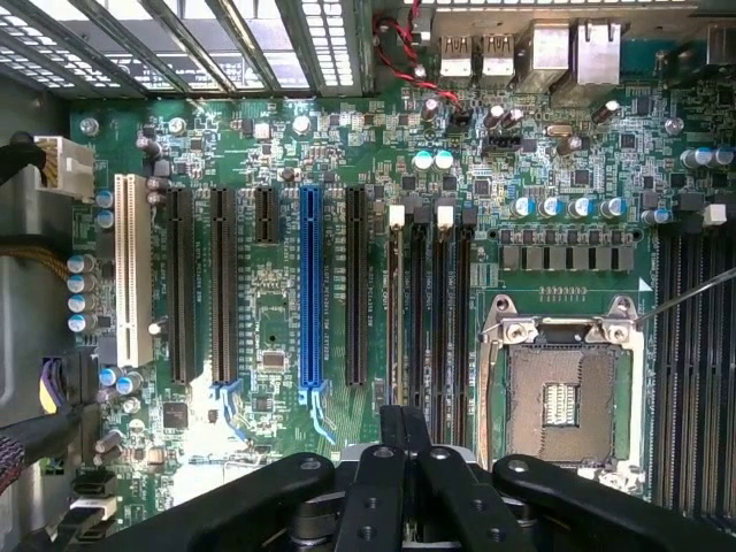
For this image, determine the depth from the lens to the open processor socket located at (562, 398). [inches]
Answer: 8.3 in or so.
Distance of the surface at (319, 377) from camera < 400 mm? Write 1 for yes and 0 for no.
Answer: 1
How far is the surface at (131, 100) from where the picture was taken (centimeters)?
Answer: It's roughly 21.1 cm from the lens.
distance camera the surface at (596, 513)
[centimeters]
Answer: Around 8.3 cm.
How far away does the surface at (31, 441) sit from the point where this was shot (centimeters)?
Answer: Maybe 15.2 cm.
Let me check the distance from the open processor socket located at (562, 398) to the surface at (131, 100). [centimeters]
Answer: Just about 24.6 cm.
